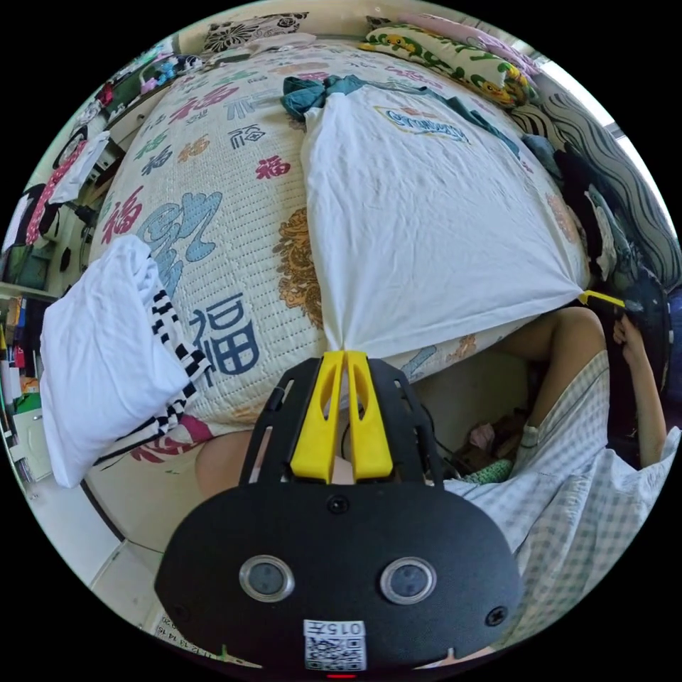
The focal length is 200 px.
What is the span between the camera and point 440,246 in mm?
220

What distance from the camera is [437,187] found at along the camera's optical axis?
0.223 m

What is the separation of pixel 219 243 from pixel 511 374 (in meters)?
1.299

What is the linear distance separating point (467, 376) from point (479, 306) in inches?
29.63

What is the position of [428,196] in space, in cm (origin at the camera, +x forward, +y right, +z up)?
(22.0, 11.9, 21.3)

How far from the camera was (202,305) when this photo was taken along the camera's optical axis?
19.3cm

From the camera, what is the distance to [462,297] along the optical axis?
8.91 inches

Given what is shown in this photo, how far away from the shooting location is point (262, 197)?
0.201 m

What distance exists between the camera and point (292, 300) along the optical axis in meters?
0.201

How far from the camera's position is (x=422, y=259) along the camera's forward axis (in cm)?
21.6

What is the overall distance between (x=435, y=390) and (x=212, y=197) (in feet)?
3.147

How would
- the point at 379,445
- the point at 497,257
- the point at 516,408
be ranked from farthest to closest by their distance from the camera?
the point at 516,408, the point at 497,257, the point at 379,445

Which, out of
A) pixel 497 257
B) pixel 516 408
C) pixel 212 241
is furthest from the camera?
pixel 516 408

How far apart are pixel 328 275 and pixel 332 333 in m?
0.061

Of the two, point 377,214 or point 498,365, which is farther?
point 498,365

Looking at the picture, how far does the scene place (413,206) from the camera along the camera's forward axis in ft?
0.710

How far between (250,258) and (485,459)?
106.9 centimetres

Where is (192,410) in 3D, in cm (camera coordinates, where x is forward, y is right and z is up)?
(17.4, -16.7, -7.1)

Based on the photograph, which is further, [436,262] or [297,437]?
[436,262]

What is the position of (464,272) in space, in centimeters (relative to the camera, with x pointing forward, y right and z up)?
(22.5, 15.9, 9.8)

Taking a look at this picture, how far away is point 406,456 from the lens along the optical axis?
0.206ft

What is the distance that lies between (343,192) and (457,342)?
0.798 ft

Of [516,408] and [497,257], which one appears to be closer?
[497,257]
